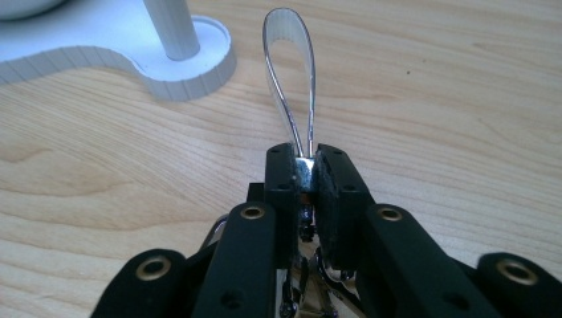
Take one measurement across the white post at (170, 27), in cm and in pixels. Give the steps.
True span ≈ 1.9 cm
Endpoints: (158, 32), (192, 19)
Span in the image = √((192 - 158)² + (32 - 19)²) = 36 px
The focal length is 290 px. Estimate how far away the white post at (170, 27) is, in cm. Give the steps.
Distance = focal length · true span / span in the image = 290 · 1.9 / 36 = 15.3 cm
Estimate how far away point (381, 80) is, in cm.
16.9
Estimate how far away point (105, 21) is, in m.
0.19
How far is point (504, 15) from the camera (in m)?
0.20
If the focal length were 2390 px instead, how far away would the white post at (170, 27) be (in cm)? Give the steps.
Distance = focal length · true span / span in the image = 2390 · 1.9 / 36 = 126.1 cm
